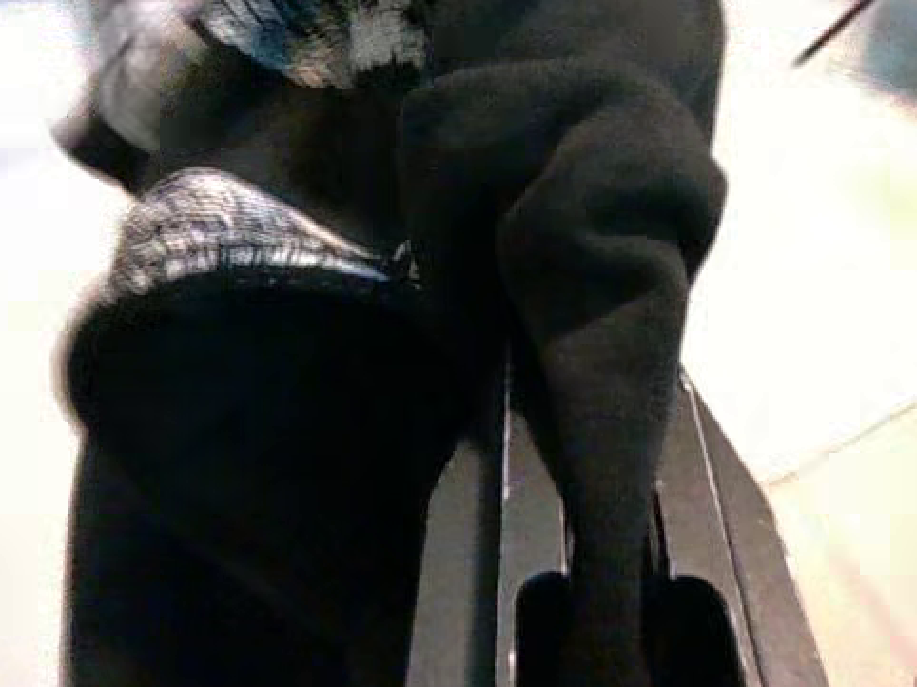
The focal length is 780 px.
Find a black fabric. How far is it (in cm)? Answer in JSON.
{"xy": [565, 187], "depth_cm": 7.7}
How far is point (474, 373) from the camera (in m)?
0.089
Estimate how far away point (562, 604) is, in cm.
6.5
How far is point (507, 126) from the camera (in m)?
0.084
